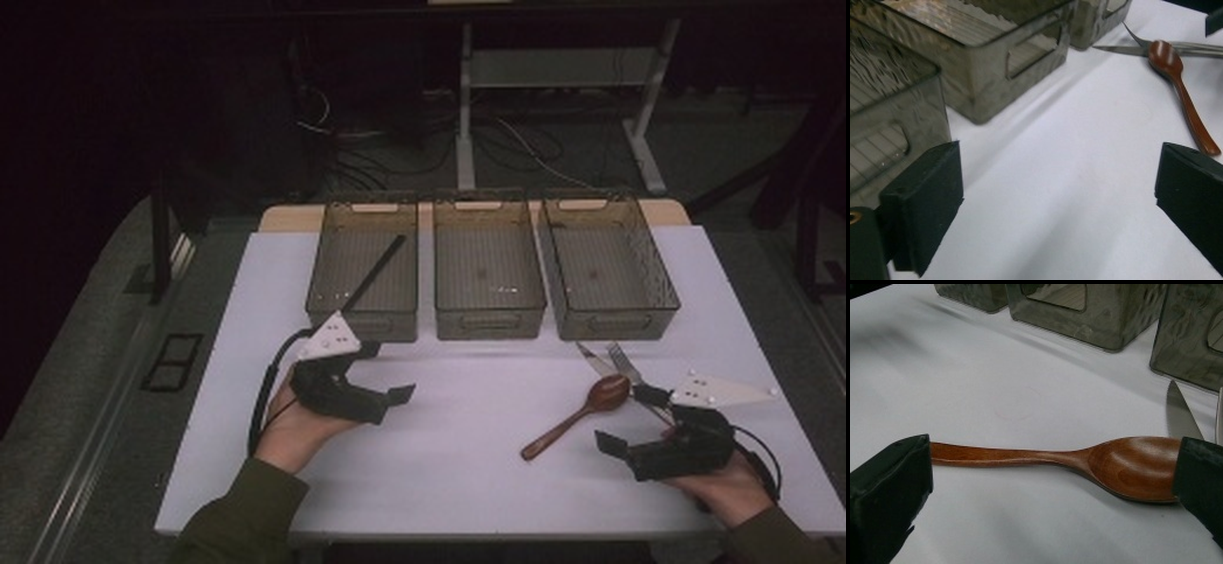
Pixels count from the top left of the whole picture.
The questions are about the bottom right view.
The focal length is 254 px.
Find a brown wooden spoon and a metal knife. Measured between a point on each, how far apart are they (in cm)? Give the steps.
Brown wooden spoon: pixel (1058, 459), depth ≈ 15.2 cm
Metal knife: pixel (1181, 416), depth ≈ 16.9 cm
Gap across the image ≈ 8.9 cm
Depth gap = 16.9 - 15.2 = 1.7 cm
Straight-line distance = sqrt(gap across the image^2 + depth gap^2) = sqrt(8.9^2 + 1.7^2) = 9.1 cm
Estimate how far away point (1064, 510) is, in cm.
14.0
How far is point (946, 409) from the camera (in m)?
0.216
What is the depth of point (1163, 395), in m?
0.187
